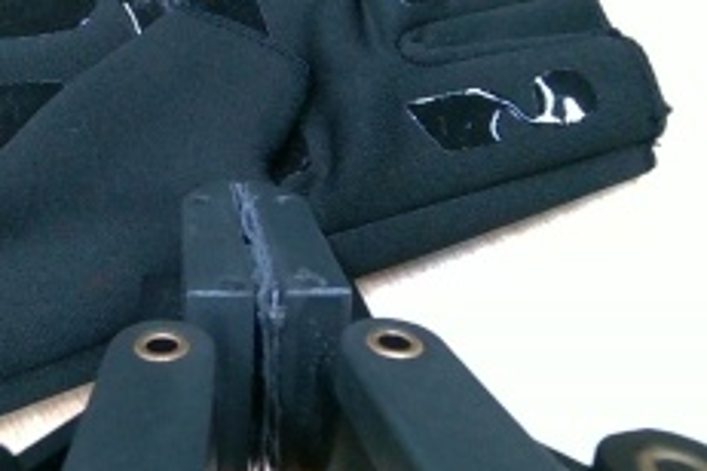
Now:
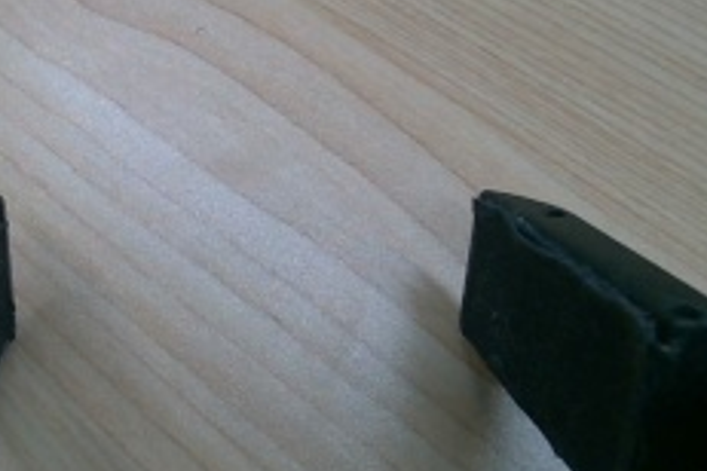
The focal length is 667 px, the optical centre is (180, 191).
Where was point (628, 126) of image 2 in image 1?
out of view
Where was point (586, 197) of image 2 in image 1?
out of view
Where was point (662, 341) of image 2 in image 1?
on the gripper
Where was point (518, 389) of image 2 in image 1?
on the gripper
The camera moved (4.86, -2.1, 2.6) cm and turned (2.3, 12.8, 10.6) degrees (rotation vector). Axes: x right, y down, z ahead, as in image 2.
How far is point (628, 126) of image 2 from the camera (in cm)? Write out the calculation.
In image 1: out of view, so can't triangulate
Estimated depth ≈ 12.6 cm
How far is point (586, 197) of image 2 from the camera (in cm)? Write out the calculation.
In image 1: out of view, so can't triangulate
Estimated depth ≈ 11.8 cm
